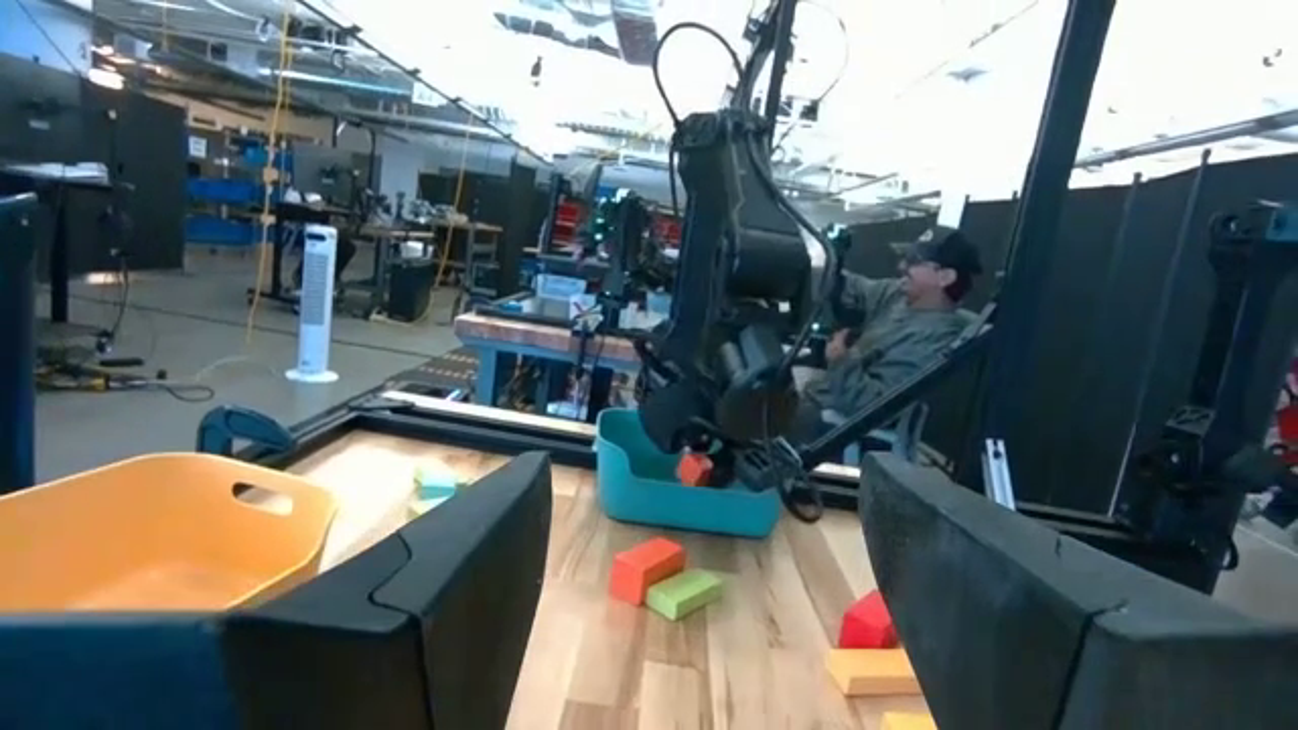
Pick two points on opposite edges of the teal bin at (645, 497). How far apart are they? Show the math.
True span ≈ 16.9 cm
Opposite edges: (594, 447), (748, 537)
Apparent span = √((748 - 594)² + (537 - 447)²) = 178 px
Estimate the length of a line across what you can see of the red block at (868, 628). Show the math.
True span ≈ 4.0 cm
Opposite edges: (868, 595), (868, 647)
Apparent span = 647 - 595 = 52 px
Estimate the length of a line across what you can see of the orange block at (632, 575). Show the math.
True span ≈ 6.5 cm
Opposite edges: (611, 594), (673, 542)
Apparent span = √((673 - 611)² + (594 - 542)²) = 81 px
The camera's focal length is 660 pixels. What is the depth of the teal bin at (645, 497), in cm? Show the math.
Depth = focal length · true span / apparent span = 660 · 16.9 / 178 = 62.7 cm
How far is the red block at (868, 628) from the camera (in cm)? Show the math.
Depth = focal length · true span / apparent span = 660 · 4.0 / 52 = 50.8 cm
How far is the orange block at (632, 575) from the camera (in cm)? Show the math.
Depth = focal length · true span / apparent span = 660 · 6.5 / 81 = 53.0 cm
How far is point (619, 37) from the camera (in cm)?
428.4
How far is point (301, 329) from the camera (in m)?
3.668
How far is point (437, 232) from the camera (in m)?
4.996
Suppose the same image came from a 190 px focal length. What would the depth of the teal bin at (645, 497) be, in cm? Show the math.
Depth = focal length · true span / apparent span = 190 · 16.9 / 178 = 18.0 cm
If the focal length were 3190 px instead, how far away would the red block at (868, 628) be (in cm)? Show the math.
Depth = focal length · true span / apparent span = 3190 · 4.0 / 52 = 245.4 cm
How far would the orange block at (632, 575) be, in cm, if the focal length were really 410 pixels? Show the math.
Depth = focal length · true span / apparent span = 410 · 6.5 / 81 = 32.9 cm
